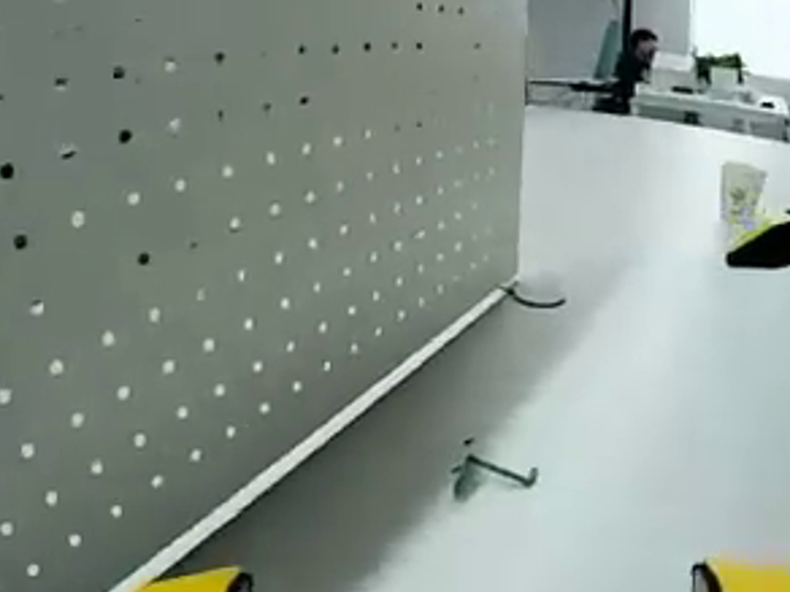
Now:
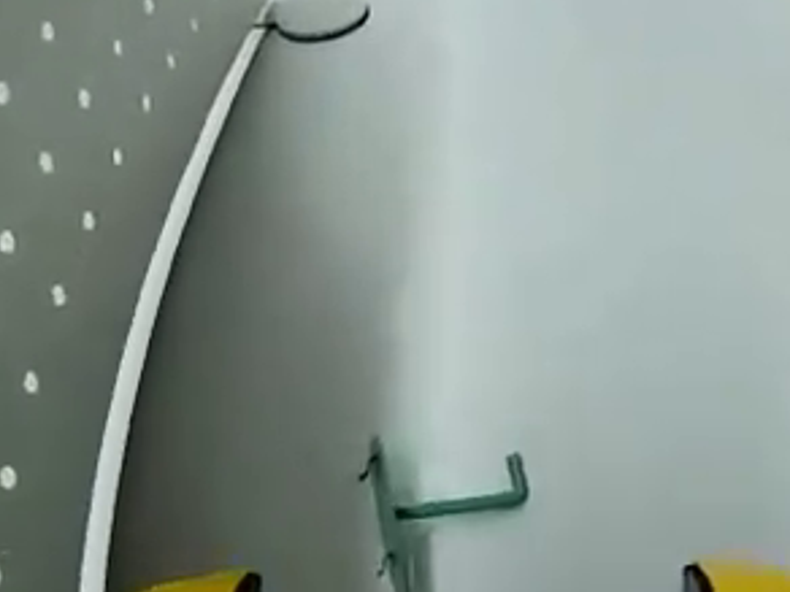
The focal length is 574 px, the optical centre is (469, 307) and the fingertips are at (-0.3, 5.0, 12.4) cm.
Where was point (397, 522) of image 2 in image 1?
[469, 462]
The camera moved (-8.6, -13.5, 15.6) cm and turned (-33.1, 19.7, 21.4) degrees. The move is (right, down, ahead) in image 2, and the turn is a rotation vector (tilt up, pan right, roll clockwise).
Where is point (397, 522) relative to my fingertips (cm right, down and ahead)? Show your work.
In image 1: (469, 462)
Lens distortion: small
Without the rotation = (469, 462) rotated by (33.1, -19.7, -21.4) degrees = (257, 153)
Disparity in y = 153 - 522 = -369 px
Pixels from centre = 153 - 307 = -154 px
Depth = (focal length · move down - pixels from centre · move ahead) / disparity = (574 · (-13.5) - (-154) · 15.6) / (-369) = (-7749 - (-2402.4)) / (-369) = -5346.6 / (-369) = 14.5 cm
Right of the camera ≈ -1.9 cm
Down from the camera ≈ 5.7 cm
Offset = (right, down, depth) - fingertips = (-1.9, 5.7, 14.5) - (-0.3, 5.0, 12.4) = (-1.6, 0.7, 2.1) cm
If I closed now, would that point be between the fingertips? no
